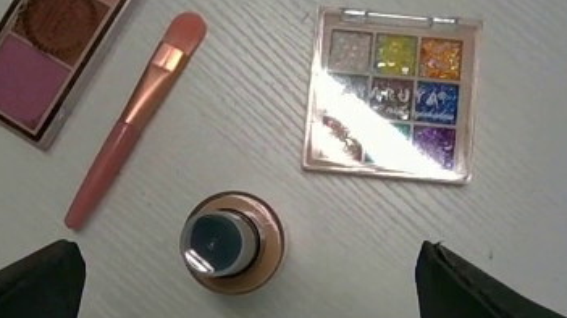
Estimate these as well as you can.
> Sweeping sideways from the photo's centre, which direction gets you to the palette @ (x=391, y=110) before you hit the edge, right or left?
right
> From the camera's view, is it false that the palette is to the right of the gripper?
no
